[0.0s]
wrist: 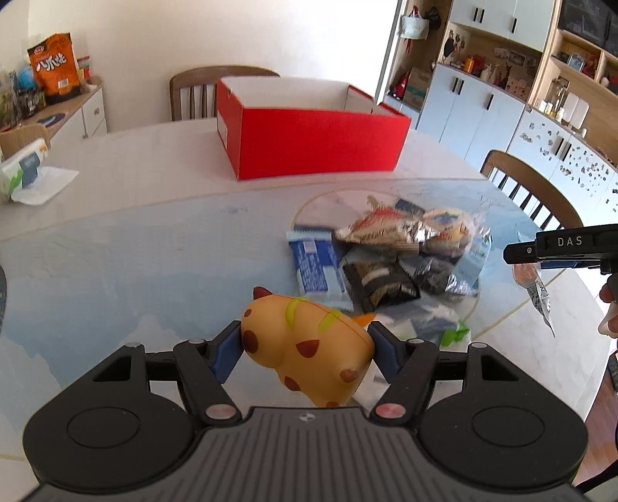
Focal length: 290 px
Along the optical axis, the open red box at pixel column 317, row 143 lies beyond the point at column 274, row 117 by 0.06 m.
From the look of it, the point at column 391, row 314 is 0.25 m from the camera.
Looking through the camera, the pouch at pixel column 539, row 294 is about 0.21 m away.
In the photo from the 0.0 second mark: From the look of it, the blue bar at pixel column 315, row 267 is 0.28 m from the camera.
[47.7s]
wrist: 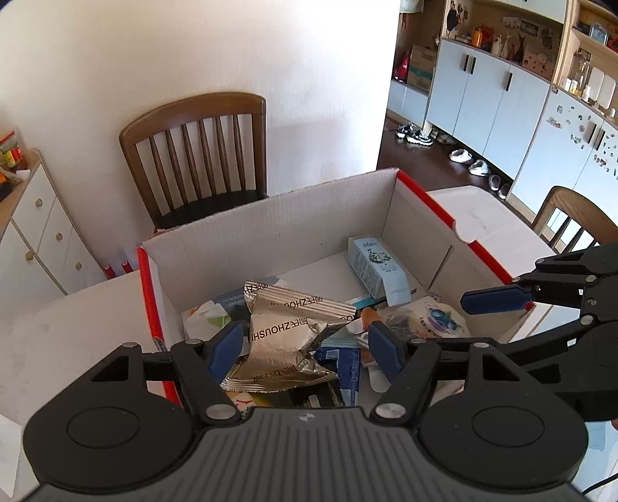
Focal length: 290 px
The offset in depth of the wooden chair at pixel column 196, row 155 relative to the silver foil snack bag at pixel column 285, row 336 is 0.66 m.
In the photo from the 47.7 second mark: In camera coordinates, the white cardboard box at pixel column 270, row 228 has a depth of 0.28 m.
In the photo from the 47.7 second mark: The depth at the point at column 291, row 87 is 0.87 m.
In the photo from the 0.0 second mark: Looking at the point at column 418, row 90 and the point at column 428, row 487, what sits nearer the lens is the point at column 428, row 487.
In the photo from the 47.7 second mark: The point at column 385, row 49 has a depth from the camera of 0.87 m.
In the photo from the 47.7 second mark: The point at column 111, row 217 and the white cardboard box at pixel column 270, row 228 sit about 0.90 m from each other.
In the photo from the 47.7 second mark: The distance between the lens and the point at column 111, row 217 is 0.87 m.
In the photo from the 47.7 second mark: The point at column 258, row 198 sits 1.00 m from the camera.
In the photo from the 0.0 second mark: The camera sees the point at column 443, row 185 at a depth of 0.51 m.
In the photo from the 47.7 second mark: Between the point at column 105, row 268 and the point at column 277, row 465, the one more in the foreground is the point at column 277, row 465.
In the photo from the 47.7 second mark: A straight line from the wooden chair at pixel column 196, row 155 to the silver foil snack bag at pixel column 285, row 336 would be 0.85 m long.
